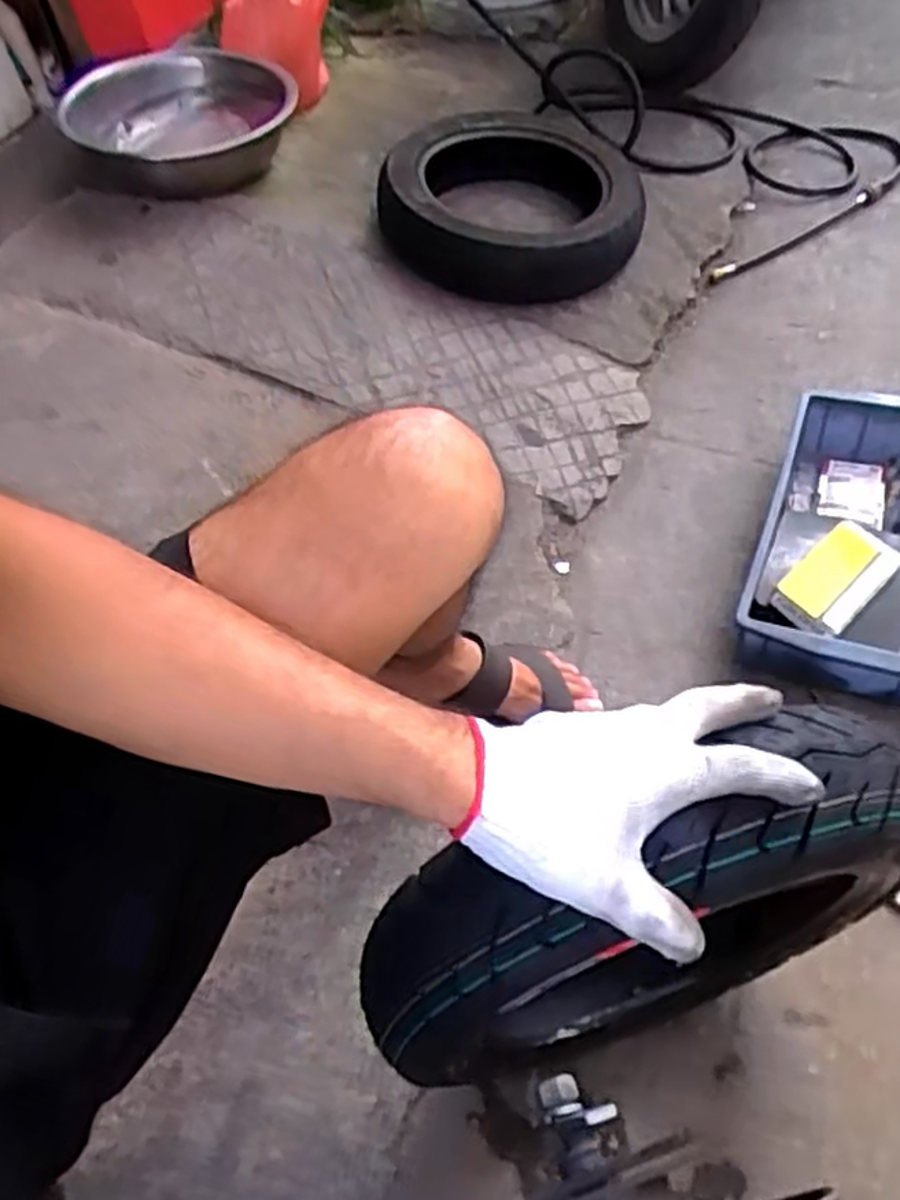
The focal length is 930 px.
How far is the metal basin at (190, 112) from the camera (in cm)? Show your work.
Opposite edges: (54, 111), (295, 109)
True size ≈ 38.6 cm
Apparent size = √((295 − 54)² + (111 − 109)²) = 241 px
Depth = focal length × true size ÷ apparent size = 930 × 38.6 ÷ 241 = 149.0 cm
